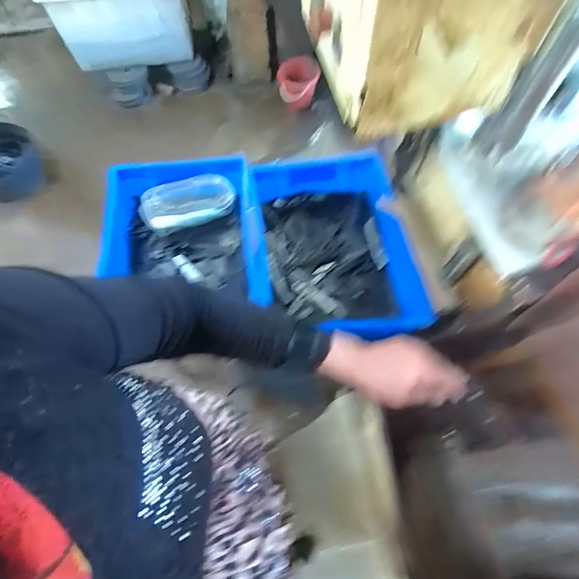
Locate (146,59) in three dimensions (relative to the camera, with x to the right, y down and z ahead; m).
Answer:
(-0.709, -1.135, 1.751)

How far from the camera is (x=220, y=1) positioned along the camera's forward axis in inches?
82.01

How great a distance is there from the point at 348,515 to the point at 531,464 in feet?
0.84

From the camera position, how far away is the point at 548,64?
466mm

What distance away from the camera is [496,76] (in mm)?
408

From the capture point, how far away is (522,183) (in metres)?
0.53

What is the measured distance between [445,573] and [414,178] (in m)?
0.68

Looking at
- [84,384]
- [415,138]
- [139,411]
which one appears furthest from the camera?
[415,138]

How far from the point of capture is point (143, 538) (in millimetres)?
205

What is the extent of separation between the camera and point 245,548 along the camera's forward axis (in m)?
0.23

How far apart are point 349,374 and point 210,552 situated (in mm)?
246

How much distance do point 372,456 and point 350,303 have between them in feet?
0.99

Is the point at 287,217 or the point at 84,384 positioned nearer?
the point at 84,384

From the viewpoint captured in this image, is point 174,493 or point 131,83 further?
point 131,83

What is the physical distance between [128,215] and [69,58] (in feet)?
5.62

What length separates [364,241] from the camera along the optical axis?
0.79 m

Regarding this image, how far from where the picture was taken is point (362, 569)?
1.874ft

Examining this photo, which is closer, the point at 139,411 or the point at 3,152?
the point at 139,411

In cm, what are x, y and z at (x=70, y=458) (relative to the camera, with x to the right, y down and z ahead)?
(-11.8, 9.1, 19.1)

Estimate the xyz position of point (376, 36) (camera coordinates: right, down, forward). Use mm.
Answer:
(82, -239, 334)

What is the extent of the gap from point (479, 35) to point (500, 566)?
66.5 centimetres

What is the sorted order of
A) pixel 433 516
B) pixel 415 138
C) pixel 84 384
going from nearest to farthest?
pixel 84 384 < pixel 433 516 < pixel 415 138

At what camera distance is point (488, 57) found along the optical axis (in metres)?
0.39
